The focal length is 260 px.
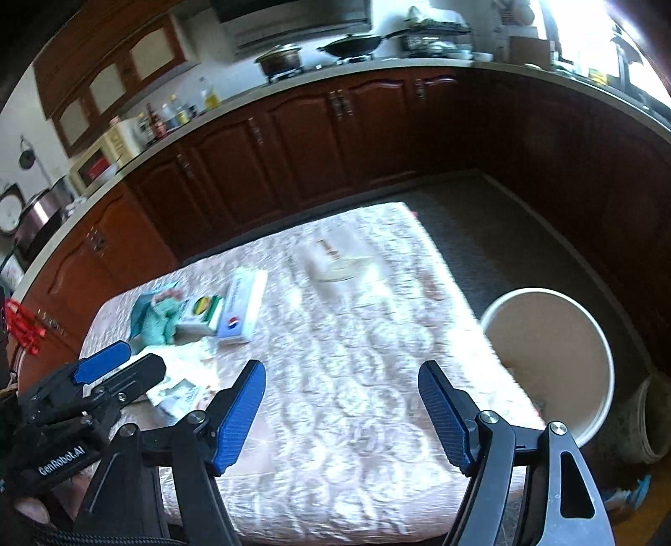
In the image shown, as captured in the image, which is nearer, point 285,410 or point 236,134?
point 285,410

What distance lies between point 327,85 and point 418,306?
118.7 centimetres

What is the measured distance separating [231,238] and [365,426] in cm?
143.6

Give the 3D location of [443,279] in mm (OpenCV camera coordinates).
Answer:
(125, -22, 289)

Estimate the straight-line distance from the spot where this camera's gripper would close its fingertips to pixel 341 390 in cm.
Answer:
12.5

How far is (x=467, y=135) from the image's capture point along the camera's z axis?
118.3cm

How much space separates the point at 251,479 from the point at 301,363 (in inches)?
5.38

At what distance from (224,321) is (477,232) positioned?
3.913ft

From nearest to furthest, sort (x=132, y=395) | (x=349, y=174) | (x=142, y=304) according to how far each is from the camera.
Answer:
(x=132, y=395)
(x=142, y=304)
(x=349, y=174)

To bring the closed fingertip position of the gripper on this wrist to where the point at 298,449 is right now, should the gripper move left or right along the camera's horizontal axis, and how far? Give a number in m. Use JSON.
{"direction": "left", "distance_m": 0.037}

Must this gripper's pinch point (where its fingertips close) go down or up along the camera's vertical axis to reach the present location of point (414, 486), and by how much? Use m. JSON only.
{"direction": "down", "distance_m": 0.093}

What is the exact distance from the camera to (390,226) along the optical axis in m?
0.382

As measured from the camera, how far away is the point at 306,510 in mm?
139

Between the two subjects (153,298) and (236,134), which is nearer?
(153,298)

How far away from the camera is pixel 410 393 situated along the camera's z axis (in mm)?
215

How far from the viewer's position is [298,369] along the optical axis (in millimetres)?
271

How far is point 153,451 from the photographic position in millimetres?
55

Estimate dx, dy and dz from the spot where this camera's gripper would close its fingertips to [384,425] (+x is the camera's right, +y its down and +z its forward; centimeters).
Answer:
(3.9, 7.2, 7.1)

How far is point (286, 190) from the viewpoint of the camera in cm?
127.8

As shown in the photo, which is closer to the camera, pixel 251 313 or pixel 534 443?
pixel 534 443

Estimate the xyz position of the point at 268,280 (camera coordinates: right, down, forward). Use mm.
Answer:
(-104, -27, 377)

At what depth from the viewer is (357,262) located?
1.151 ft

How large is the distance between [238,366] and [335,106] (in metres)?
1.226

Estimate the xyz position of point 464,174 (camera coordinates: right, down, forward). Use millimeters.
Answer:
(810, -793, 1379)

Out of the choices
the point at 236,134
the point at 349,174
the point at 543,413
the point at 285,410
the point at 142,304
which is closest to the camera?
the point at 285,410

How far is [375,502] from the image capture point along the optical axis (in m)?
0.135

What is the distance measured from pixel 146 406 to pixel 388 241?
432mm
